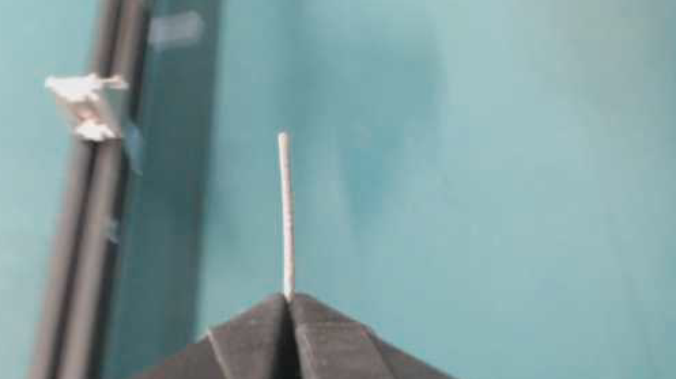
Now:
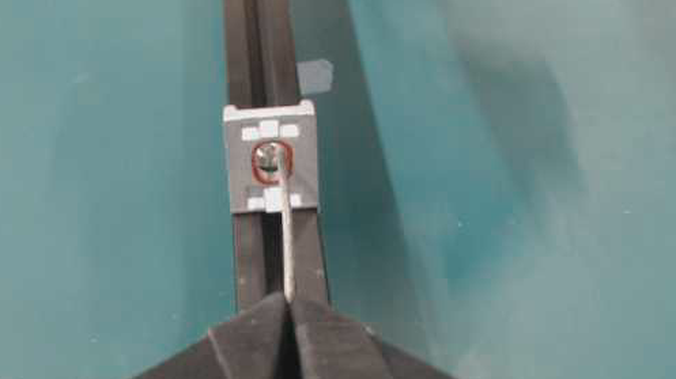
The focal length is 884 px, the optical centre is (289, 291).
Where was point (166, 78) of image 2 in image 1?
[91, 34]
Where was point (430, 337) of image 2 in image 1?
[210, 212]
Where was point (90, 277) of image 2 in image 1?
[20, 172]
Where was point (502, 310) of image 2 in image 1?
[260, 197]
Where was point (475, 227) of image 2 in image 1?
[262, 142]
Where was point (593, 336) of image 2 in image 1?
[310, 214]
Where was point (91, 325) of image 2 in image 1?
[16, 201]
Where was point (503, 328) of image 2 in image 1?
[257, 207]
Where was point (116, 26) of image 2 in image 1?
out of view
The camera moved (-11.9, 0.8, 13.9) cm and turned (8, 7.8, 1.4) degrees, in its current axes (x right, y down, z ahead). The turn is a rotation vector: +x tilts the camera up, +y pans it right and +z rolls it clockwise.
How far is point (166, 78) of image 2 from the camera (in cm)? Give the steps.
Same point in image 1: (91, 34)
Lens distortion: small
Corrected for the turn = (91, 34) rotated by (-8, -7.8, -1.4) degrees = (-37, 162)
Parallax in x = -37 - 166 = -203 px
Pixels from centre = -37 - 289 = -326 px
Depth = (focal length × move right - pixels from centre × move ahead) / parallax = (884 × (-11.9) - (-326) × 13.9) / (-203) = (-10519.6 - (-4531.4)) / (-203) = -5988.2 / (-203) = 29.5 cm
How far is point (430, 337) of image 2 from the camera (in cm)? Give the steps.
Same point in image 1: (210, 212)
Lens distortion: small
Corrected for the turn = (210, 212) rotated by (-8, -7.8, -1.4) degrees = (86, 339)
Parallax in x = 86 - 430 = -344 px
Pixels from centre = 86 - 289 = -203 px
Depth = (focal length × move right - pixels from centre × move ahead) / parallax = (884 × (-11.9) - (-203) × 13.9) / (-344) = (-10519.6 - (-2821.7)) / (-344) = -7697.9 / (-344) = 22.4 cm
